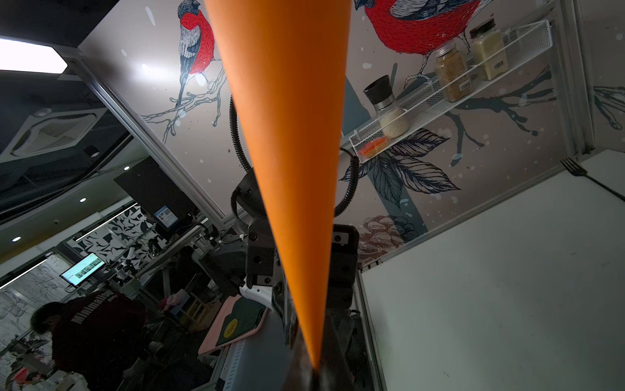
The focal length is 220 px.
[request] Please compare point (477, 251) and point (537, 258) and say which is nearer to the camera.
[reply] Point (537, 258) sits closer.
[request] Quick one: depth of point (124, 14)? Report lengths in centimeters.
[reply] Point (124, 14) sits about 53.9 cm away.
[request] What is the true 3D distance from point (374, 12) to point (517, 360)? Report lengths in centimeters.
[reply] Approximately 71.5 cm.
[request] Can you tell how far point (62, 269) is from the camera? Report lengths in centimeters.
[reply] The camera is 261.1 cm from point (62, 269).
[request] Could you figure out which of point (481, 353) and point (374, 12) is farther away?
[reply] Point (374, 12).
